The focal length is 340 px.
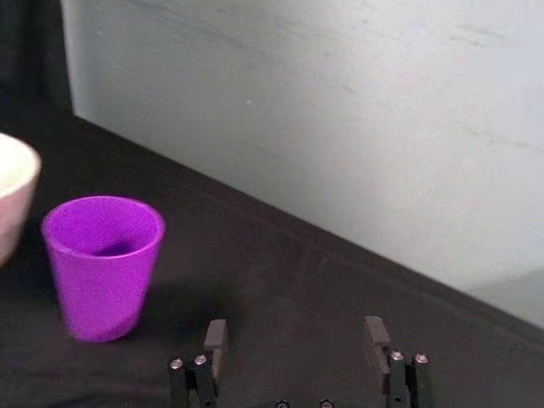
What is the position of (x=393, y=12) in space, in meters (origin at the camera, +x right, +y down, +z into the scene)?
(0.207, -0.326, 0.576)

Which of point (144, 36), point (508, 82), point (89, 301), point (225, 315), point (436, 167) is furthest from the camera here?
point (144, 36)

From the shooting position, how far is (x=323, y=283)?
1.154ft

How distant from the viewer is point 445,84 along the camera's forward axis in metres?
0.59

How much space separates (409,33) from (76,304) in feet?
2.04

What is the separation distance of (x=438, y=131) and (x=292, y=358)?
520mm

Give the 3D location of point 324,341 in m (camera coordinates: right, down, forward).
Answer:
(0.045, 0.118, 0.292)

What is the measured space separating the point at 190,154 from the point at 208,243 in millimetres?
520

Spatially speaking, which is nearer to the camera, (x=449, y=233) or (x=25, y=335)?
(x=25, y=335)

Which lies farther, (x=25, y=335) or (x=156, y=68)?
(x=156, y=68)

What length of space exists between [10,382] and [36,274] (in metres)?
0.09

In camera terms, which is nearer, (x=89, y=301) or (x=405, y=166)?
(x=89, y=301)

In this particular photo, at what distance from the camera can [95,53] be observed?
2.728ft

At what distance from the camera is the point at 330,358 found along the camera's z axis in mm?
280

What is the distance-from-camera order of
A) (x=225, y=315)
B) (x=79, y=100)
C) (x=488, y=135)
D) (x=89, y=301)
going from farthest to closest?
(x=79, y=100) > (x=488, y=135) > (x=225, y=315) > (x=89, y=301)

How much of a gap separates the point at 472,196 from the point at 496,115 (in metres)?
0.15

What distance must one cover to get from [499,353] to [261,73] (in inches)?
23.76

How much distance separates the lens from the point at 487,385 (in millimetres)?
299

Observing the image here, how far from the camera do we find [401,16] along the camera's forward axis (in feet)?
1.88

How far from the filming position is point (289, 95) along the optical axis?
693 millimetres

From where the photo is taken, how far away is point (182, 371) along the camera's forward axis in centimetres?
12.9

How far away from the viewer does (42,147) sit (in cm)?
42.7

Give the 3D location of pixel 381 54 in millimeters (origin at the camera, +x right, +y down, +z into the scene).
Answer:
(195, -267, 606)
